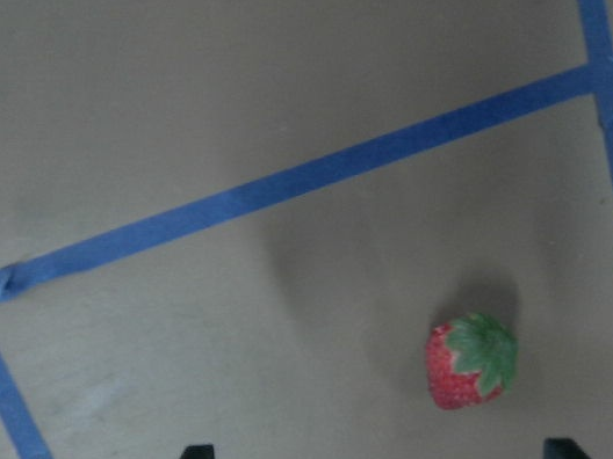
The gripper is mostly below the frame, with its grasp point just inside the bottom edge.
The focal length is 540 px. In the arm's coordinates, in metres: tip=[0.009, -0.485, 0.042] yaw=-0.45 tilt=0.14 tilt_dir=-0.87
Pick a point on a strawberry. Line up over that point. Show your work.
Strawberry: pixel (470, 350)
Where the gripper would land: (351, 388)
Offset right in the picture ~ 0.037 m
Offset up in the picture ~ 0.023 m
Picture right, in the arm's axes = (cos(yaw), sin(yaw)) = (cos(-0.45), sin(-0.45)) = (0.900, -0.435)
Picture up, in the arm's axes = (-sin(yaw), cos(yaw)) = (0.435, 0.900)
Move = offset right * picture right + offset up * picture up = 0.037 * (0.900, -0.435) + 0.023 * (0.435, 0.900) = (0.043, 0.005) m
Target = tip + move = (0.009, -0.485) + (0.043, 0.005) = (0.052, -0.480) m
Distance to move = sqrt(0.043**2 + 0.005**2) = 0.043 m
Lined up before moving (within 0.02 m)? 0.043 >= 0.02, so no
